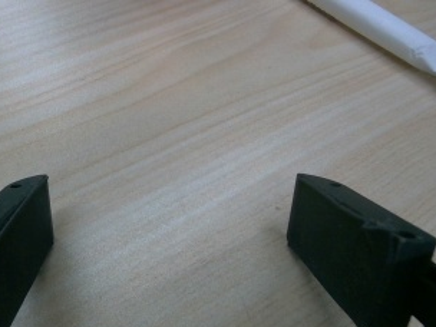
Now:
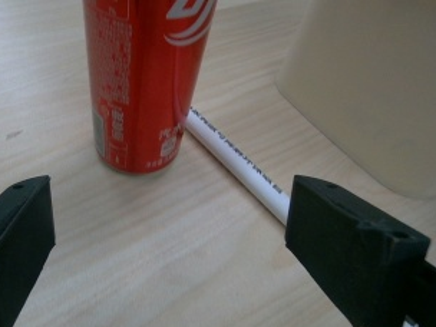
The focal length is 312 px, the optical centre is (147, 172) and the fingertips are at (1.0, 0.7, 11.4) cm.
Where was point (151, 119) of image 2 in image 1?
out of view
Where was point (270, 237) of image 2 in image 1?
[308, 24]
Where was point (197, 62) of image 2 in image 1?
out of view
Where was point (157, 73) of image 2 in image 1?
out of view
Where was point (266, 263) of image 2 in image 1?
[301, 43]
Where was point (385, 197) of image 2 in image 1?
out of view
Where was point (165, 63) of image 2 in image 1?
out of view
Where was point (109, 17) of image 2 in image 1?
out of view
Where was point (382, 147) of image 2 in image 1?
out of view
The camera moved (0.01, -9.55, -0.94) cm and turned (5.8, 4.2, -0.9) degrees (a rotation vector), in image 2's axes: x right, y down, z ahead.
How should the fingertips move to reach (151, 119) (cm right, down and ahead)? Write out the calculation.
Match in image 1: out of view, so can't triangulate
Depth: about 16.0 cm
Right of the camera = (x - centre x) * depth / focal length = (151 - 147) * 16.0 / 312 = 0.2 cm
Down from the camera = (y - centre y) * depth / focal length = (119 - 172) * 16.0 / 312 = -2.7 cm
Offset = (right, down, depth) - fingertips = (0.2, -2.7, 16.0) - (1.0, 0.7, 11.4) = (-0.8, -3.4, 4.6) cm
If I closed now, would that point be between the fingertips? no
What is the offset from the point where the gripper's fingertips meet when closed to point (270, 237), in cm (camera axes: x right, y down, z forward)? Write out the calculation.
Match in image 1: (308, 24)
Lens distortion: small
Corrected for the turn = (308, 24) rotated by (-5.8, -4.2, 0.9) degrees = (276, 67)
Shift in y = 67 - 237 = -170 px
Pixels from centre = 67 - 172 = -105 px
Depth = (focal length * move down - pixels from centre * move ahead) / shift = (312 * (-9.55) - (-105) * (-0.94)) / (-170) = (-2979.6 - 98.7) / (-170) = -3078.3 / (-170) = 18.1 cm
Right of the camera = (x - centre x) * depth / focal length = (270 - 147) * 18.1 / 312 = 7.1 cm
Down from the camera = (y - centre y) * depth / focal length = (237 - 172) * 18.1 / 312 = 3.8 cm
Offset = (right, down, depth) - fingertips = (7.1, 3.8, 18.1) - (1.0, 0.7, 11.4) = (6.1, 3.1, 6.7) cm
If I closed now, would that point be between the fingertips? no
